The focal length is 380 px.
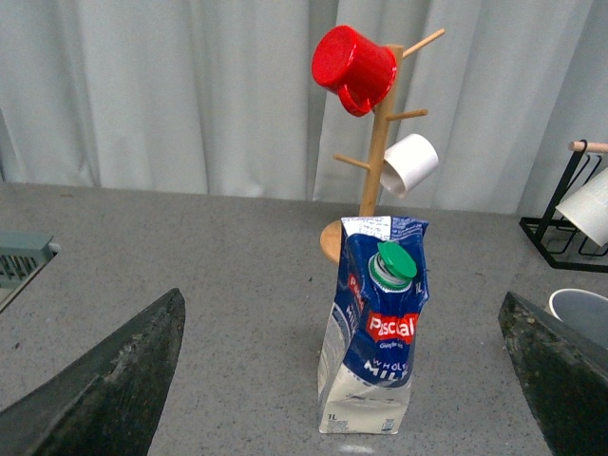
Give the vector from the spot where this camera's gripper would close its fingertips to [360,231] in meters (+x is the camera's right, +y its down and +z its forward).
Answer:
(0.031, -0.020, 0.176)

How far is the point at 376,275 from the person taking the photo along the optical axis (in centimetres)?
25.8

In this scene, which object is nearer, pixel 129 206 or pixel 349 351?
pixel 349 351

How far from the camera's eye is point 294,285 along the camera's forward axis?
1.704 feet

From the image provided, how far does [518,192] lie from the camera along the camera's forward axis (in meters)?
0.70

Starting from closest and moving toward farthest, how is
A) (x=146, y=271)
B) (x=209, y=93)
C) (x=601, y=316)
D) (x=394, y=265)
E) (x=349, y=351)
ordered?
(x=394, y=265), (x=349, y=351), (x=601, y=316), (x=146, y=271), (x=209, y=93)

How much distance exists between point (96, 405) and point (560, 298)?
1.459 feet

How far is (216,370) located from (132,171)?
1.480 ft

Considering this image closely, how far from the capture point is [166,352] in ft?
0.29

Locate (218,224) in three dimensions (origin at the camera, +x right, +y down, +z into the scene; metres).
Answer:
(-0.141, -0.015, 0.633)

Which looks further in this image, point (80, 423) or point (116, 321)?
point (116, 321)

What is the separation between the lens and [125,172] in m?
0.70

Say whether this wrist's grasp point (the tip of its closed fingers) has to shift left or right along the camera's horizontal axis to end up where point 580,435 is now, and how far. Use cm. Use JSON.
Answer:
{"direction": "right", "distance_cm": 4.5}

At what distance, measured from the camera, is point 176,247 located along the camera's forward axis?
57.5cm

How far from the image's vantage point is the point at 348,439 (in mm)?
349

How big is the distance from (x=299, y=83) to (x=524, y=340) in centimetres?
57.2

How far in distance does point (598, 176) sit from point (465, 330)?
0.998 feet

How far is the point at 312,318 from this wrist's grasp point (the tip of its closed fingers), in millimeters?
377

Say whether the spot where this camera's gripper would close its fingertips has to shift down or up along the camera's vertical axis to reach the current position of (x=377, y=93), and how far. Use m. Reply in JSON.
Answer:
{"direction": "up", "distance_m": 0.174}

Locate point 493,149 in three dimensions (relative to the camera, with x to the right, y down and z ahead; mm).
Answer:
(328, -146, 651)

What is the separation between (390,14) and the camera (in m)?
0.55

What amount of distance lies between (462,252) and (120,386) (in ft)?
2.01

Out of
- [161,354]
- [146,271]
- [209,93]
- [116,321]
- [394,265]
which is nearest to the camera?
[161,354]

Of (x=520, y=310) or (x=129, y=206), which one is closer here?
(x=520, y=310)

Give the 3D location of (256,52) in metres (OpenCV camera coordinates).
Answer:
(-0.072, -0.276, 0.576)

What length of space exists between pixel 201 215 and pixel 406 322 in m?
0.48

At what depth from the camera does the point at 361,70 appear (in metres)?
0.40
